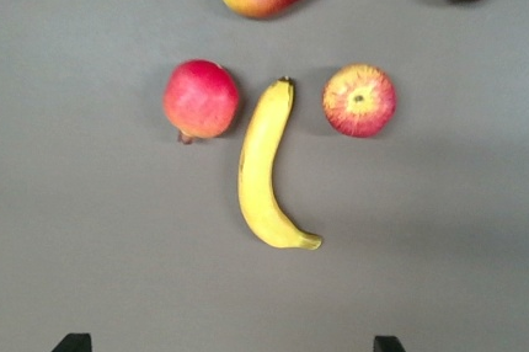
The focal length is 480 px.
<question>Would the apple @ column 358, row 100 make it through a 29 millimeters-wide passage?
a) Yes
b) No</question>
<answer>b)</answer>
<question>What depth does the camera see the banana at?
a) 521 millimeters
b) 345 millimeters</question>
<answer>a)</answer>
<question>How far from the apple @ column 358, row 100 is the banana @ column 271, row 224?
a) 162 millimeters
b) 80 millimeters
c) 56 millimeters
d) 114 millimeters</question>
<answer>a)</answer>
